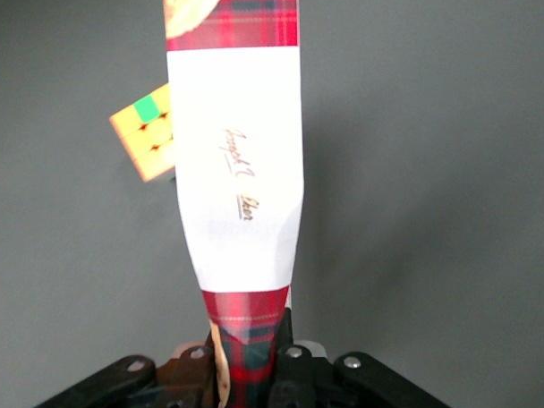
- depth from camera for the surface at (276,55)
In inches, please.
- 4.2 inches
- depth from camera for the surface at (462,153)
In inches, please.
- 11.7 inches
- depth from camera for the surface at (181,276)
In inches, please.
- 12.5 inches
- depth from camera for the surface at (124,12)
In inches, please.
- 12.2 inches
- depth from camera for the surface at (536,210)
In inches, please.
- 11.6 inches
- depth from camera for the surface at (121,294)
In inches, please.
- 12.6 inches
